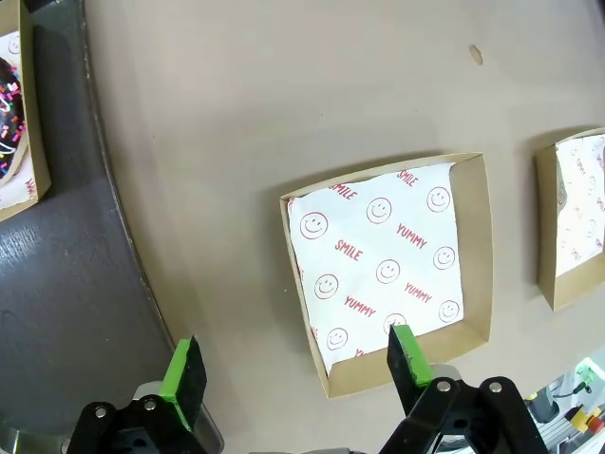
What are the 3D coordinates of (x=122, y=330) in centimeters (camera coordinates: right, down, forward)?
(-12.9, 7.3, 21.5)

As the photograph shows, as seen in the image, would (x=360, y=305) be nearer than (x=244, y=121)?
No

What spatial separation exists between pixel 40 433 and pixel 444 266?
0.414 metres

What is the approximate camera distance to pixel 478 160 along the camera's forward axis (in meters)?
0.199

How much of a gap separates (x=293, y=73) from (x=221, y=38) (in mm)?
51

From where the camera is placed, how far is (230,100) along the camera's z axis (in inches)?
7.76

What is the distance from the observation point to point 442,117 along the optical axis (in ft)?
0.708

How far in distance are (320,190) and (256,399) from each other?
168 millimetres

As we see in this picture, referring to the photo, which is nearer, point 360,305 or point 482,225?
point 482,225

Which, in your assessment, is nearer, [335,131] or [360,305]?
[335,131]

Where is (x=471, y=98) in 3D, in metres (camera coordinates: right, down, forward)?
(0.121, -0.093, 0.215)

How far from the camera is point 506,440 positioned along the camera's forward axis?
65 millimetres

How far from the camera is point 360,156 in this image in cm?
21.5

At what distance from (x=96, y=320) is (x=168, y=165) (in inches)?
4.89

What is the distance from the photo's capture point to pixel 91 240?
0.199 meters

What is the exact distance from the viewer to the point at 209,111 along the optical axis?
0.646ft

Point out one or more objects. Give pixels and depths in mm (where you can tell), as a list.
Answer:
- brown tray [66,285]: 202 mm
- purple donut [7,99]
- empty box [388,270]: 234 mm

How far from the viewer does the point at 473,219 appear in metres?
0.219
